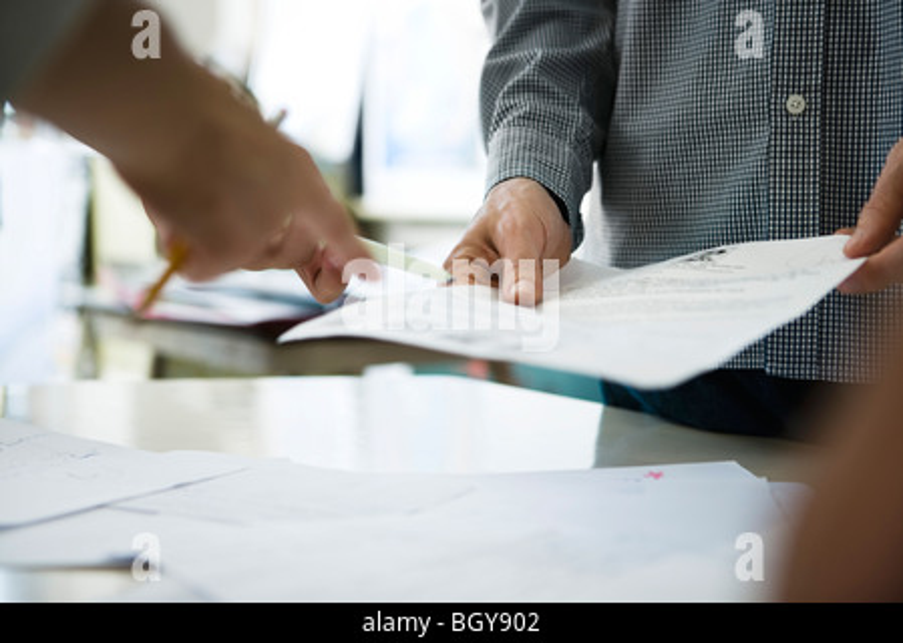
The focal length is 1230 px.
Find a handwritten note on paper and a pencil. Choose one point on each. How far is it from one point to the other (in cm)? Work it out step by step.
Handwritten note on paper: pixel (614, 312), depth ≈ 76.5 cm
Pencil: pixel (184, 248), depth ≈ 73.0 cm
Difference across the image ≈ 26.2 cm
Depth difference = 76.5 - 73.0 = 3.5 cm
Total distance = √(difference across the image² + depth difference²) = √(26.2² + 3.5²) = 26.4 cm
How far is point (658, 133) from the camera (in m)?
1.144
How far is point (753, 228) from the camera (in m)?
1.086
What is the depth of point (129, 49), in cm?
66.0
